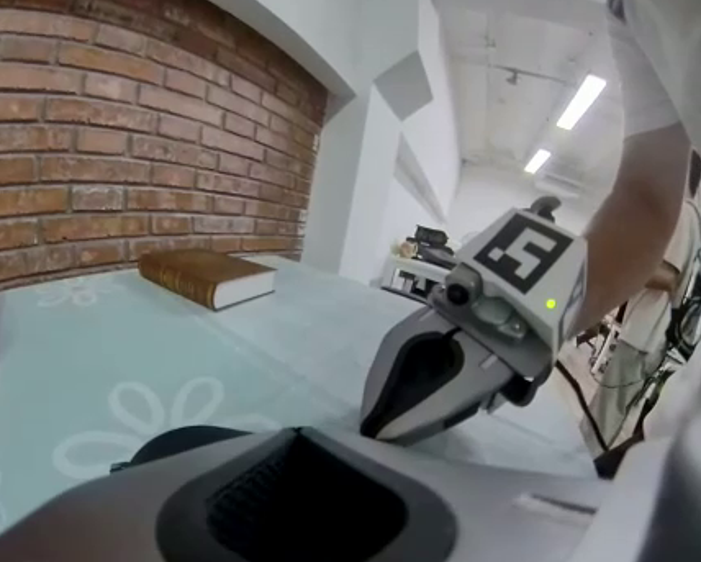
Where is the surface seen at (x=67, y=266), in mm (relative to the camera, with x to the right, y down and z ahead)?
(-545, -51, 291)

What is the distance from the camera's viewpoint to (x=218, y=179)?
1.958 ft

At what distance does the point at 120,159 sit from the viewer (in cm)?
34.9

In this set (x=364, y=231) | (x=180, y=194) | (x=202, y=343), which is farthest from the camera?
(x=364, y=231)

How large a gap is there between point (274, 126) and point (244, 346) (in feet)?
2.491

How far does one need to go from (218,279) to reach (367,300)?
32.3 cm

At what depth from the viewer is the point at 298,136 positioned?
2.783 ft

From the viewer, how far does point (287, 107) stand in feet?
2.463

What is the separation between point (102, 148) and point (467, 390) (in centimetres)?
66.5

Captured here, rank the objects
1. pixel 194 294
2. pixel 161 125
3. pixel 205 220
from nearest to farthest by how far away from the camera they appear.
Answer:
pixel 194 294 < pixel 161 125 < pixel 205 220

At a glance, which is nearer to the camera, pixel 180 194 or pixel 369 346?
pixel 369 346

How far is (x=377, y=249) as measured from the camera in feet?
4.194

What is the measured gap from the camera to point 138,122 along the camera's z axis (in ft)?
1.180

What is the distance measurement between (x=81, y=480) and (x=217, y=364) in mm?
157

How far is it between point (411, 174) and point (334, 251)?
156.3 cm

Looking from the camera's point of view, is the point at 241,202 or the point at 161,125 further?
the point at 241,202

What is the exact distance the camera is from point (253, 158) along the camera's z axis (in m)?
0.687

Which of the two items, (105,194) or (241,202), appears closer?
(105,194)

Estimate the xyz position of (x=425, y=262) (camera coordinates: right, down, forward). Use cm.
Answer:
(49.8, -12.3, 169.2)

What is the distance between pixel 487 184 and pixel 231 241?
572.0 cm

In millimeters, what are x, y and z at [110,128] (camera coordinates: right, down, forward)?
(-447, -332, 311)

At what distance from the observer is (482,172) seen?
5.030m

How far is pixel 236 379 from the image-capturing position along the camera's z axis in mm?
201
